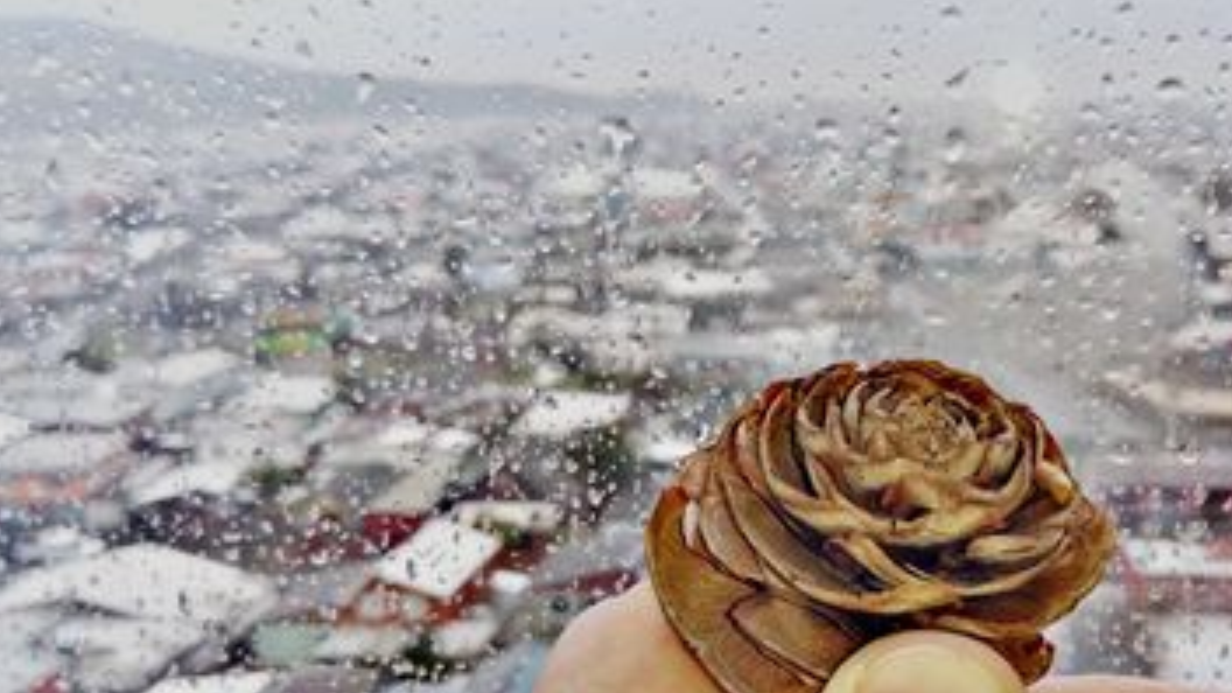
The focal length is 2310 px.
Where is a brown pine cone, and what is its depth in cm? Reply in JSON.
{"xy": [869, 530], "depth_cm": 22.6}
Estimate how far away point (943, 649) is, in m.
0.23
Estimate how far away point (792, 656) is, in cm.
23.5
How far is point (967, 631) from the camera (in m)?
0.23
